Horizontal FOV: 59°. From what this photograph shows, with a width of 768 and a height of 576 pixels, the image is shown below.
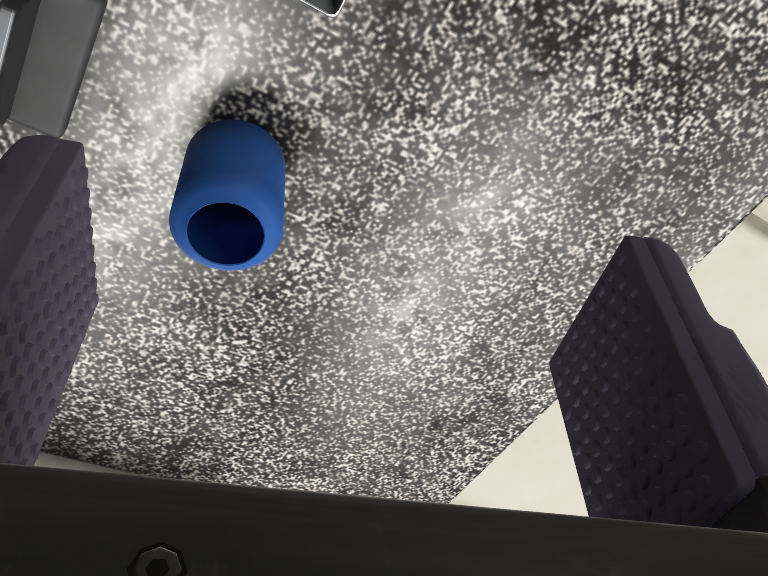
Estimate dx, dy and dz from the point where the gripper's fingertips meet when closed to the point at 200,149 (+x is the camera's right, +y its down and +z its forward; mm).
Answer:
(-146, -111, 434)

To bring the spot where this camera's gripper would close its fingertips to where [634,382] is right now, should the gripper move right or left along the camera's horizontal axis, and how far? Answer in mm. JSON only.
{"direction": "right", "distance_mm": 49}

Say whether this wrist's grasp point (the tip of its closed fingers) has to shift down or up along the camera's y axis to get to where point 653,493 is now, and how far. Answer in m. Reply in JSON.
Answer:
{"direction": "down", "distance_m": 0.035}

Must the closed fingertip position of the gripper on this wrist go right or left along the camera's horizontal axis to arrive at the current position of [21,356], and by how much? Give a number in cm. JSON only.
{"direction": "left", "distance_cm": 4.5}

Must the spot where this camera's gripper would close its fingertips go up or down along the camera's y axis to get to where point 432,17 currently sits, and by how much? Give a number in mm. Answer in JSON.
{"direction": "up", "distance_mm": 217}

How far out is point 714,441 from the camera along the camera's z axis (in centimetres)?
9.5

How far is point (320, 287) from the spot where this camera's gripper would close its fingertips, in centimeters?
59.9

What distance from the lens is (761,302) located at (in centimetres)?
94.7

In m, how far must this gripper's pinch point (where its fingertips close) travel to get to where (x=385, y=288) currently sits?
0.605

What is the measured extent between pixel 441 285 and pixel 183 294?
10.76 inches

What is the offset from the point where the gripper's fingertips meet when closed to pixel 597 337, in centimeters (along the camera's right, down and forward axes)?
(4.7, 1.3, -0.1)

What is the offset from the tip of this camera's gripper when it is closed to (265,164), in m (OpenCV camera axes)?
(-0.092, -0.098, 0.434)

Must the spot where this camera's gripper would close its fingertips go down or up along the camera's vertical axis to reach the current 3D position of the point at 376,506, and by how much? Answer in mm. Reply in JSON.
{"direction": "down", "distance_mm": 25}

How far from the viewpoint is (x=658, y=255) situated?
12.2cm

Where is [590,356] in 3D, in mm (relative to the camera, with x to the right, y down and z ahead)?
(40, 13, 133)

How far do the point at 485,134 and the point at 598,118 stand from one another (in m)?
0.105

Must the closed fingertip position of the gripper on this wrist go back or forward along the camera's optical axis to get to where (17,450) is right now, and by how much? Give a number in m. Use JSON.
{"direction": "back", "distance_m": 0.033}

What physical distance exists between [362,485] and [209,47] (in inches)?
25.00

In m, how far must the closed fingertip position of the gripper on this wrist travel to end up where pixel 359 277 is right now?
0.593

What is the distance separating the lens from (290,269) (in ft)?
2.323
